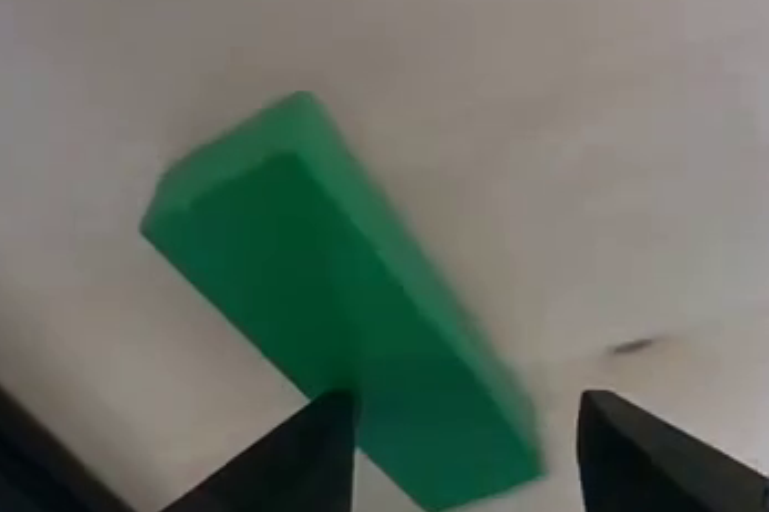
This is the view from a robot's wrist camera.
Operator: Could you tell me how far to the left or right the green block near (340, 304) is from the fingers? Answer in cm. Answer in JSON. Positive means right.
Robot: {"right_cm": -2.0}
